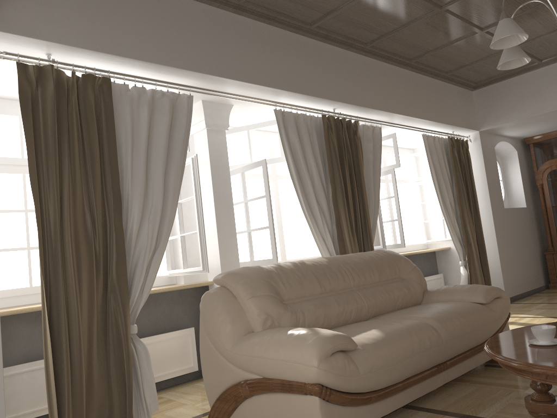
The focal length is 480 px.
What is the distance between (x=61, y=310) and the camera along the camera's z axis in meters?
2.67

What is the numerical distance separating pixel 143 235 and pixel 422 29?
323cm

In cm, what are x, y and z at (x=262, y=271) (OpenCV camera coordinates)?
(-9, 38, 295)

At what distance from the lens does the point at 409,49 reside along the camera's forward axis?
5.00m

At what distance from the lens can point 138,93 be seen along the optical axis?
3292 mm

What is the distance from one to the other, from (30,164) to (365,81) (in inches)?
130

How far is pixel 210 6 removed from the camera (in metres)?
3.61

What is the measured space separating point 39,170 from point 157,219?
0.78m

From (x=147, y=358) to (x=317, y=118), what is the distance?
262 centimetres

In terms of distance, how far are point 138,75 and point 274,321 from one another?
1.95 metres

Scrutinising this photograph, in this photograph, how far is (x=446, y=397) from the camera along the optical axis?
2.86 meters

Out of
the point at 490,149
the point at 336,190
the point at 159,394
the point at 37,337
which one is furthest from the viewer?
the point at 490,149

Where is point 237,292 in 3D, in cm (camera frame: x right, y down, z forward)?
(-24, 48, 278)

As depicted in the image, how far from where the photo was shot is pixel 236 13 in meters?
3.77

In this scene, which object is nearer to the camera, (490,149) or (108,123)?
(108,123)

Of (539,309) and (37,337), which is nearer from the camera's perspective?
(37,337)

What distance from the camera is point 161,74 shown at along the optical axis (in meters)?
3.40

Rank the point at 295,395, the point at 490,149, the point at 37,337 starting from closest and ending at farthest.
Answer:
the point at 295,395 → the point at 37,337 → the point at 490,149

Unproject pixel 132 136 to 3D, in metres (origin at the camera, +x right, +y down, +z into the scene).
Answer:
(-0.97, -0.48, 3.20)

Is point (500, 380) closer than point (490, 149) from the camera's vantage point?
Yes

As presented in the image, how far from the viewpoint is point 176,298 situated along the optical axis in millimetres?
4058

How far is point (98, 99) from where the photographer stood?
3.03m

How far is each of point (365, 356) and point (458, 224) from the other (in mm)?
4295
